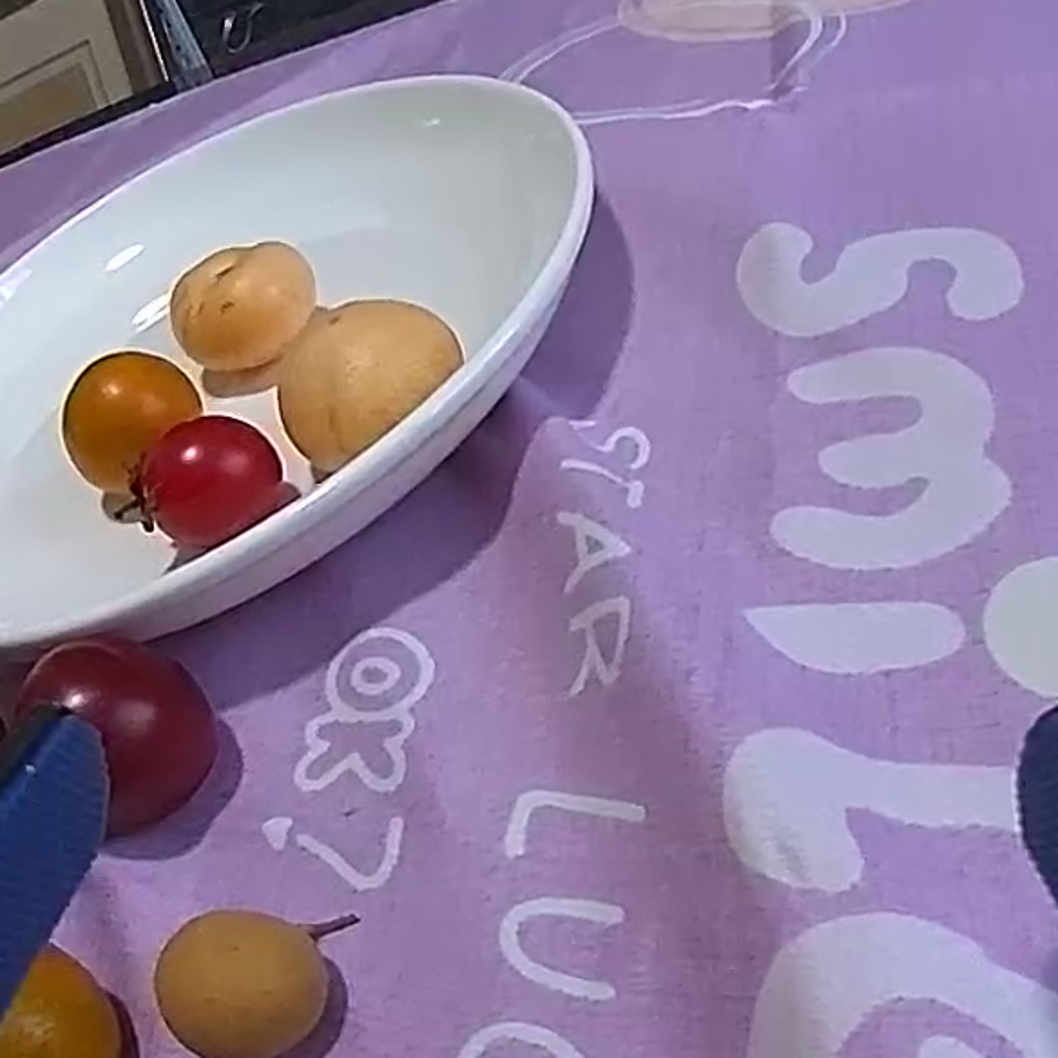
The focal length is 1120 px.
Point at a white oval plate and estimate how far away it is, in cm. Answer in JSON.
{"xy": [450, 196], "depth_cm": 35.7}
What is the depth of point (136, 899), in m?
0.197
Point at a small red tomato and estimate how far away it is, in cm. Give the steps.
Position in the image: (209, 475)
Opposite edges: (150, 518), (267, 440)
Size in the image = sqrt((267 - 150)**2 + (518 - 440)**2) = 141 px
True size ~ 3.3 cm
Distance = focal length * true size / size in the image = 1120 * 3.3 / 141 = 26.2 cm
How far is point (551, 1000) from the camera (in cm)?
16.0
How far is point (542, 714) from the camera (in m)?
0.207
